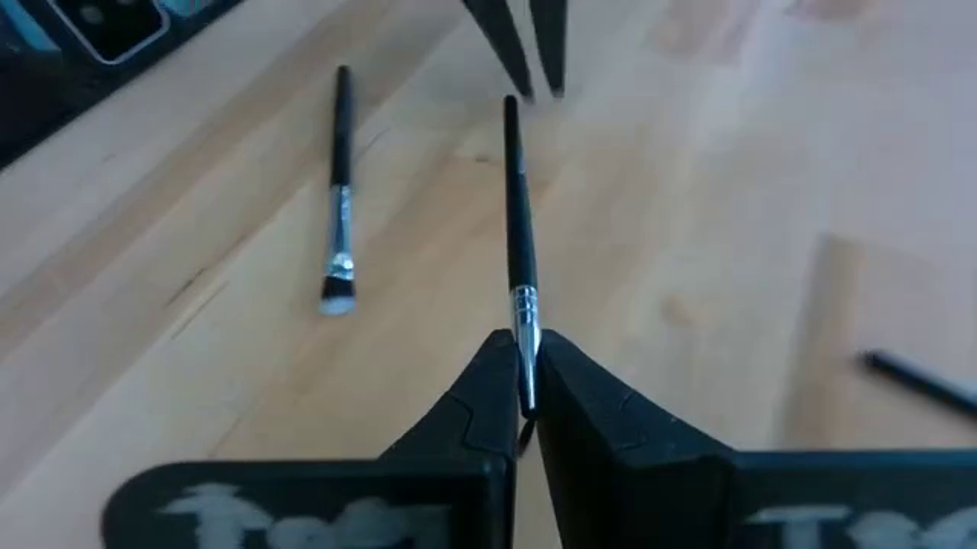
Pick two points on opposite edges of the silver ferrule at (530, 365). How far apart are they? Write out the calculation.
Actual size ≈ 2.7 cm
Edges: (523, 285), (534, 410)
Apparent size = √((534 − 523)² + (410 − 285)²) = 125 px
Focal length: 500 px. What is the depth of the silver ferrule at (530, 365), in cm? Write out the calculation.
Distance from the camera = focal length × actual size ÷ apparent size = 500 × 2.7 ÷ 125 = 10.8 cm
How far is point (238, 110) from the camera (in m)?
0.23
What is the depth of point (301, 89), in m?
0.23
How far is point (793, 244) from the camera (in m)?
0.15
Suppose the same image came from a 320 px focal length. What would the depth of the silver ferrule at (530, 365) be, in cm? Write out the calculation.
Distance from the camera = focal length × actual size ÷ apparent size = 320 × 2.7 ÷ 125 = 6.9 cm
